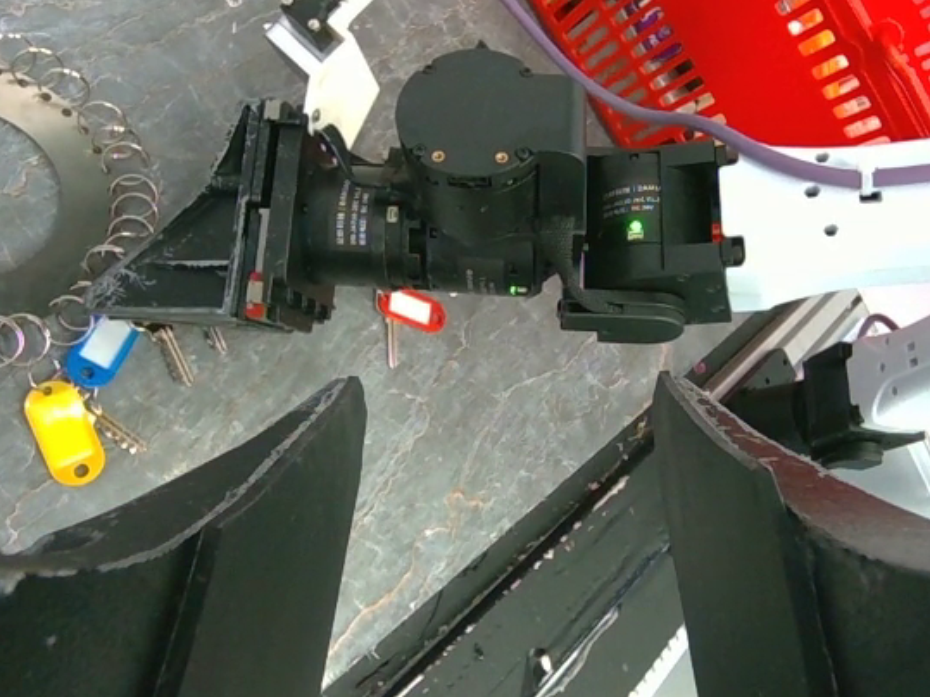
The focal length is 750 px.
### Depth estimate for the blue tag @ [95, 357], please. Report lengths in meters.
0.344m

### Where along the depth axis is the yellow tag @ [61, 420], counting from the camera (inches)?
12.9in

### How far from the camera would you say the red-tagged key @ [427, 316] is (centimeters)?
47.6cm

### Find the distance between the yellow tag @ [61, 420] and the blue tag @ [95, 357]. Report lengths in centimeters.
3.1cm

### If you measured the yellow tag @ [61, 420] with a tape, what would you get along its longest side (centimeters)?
4.9cm

